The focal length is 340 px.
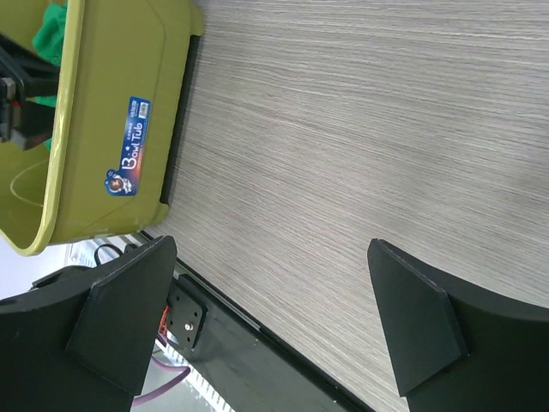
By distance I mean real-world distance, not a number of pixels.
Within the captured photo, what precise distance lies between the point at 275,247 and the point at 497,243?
8.25 inches

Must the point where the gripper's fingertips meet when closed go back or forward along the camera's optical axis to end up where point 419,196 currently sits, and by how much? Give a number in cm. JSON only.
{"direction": "forward", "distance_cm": 13.5}

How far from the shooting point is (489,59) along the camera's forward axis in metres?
0.253

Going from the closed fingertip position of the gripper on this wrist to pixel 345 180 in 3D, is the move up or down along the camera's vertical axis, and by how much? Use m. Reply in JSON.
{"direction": "up", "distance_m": 0.042}

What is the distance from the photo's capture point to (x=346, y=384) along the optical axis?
326 mm

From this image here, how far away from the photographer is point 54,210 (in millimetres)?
347

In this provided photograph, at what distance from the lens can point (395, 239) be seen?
0.297 m

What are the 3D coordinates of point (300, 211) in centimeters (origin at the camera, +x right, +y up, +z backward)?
(2.6, -0.6, -35.6)

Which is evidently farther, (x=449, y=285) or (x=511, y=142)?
(x=511, y=142)

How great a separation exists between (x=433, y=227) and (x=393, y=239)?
3.5 centimetres

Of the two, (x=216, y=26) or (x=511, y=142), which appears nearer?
(x=511, y=142)

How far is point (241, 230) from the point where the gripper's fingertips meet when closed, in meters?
0.260

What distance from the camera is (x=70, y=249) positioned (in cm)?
67.8

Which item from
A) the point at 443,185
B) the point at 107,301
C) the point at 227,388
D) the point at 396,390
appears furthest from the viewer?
the point at 227,388

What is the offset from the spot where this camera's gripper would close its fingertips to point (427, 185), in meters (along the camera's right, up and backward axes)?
(0.130, 0.035, -0.131)

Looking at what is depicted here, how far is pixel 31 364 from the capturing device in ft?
0.211

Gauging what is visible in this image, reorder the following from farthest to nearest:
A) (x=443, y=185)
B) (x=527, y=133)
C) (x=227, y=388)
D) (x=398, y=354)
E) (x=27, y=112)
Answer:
(x=227, y=388) → (x=27, y=112) → (x=443, y=185) → (x=527, y=133) → (x=398, y=354)

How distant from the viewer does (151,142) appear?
0.433 m

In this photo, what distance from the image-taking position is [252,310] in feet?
1.302

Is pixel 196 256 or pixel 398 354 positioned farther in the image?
pixel 196 256

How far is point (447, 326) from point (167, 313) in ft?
1.511

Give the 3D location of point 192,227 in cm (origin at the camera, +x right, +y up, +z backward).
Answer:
(-11.4, -3.1, -46.0)

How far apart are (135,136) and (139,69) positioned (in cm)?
7.9

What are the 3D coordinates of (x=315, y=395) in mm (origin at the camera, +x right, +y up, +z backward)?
(41, -196, -345)

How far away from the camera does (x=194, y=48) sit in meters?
0.456

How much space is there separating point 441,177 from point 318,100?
5.57 inches

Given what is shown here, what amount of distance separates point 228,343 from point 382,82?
343mm
